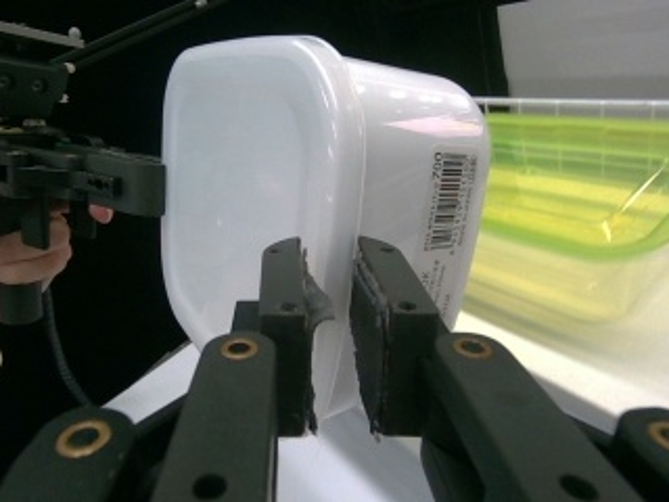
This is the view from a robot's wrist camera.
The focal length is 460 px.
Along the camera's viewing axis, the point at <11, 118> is 8.8 in out.
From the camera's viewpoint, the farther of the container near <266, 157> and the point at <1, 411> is the point at <1, 411>.
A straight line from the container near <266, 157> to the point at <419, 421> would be 3.5 in long.
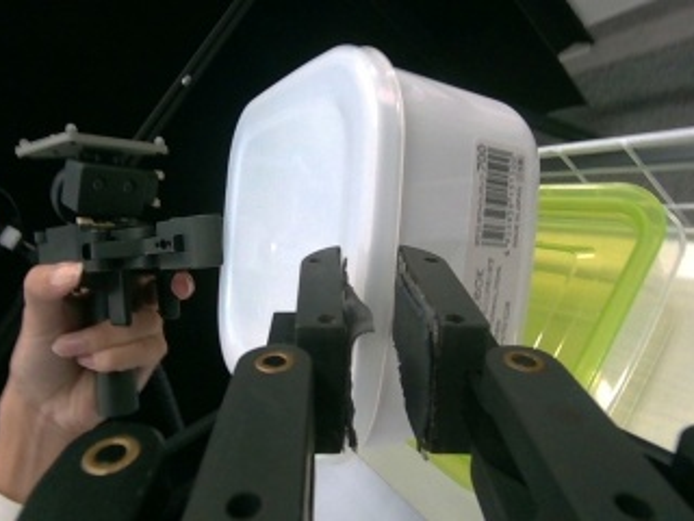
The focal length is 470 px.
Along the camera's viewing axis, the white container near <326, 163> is 5.3 in out.
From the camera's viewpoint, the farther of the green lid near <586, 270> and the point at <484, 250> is the green lid near <586, 270>.
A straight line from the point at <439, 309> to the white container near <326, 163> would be 2.7 in long.
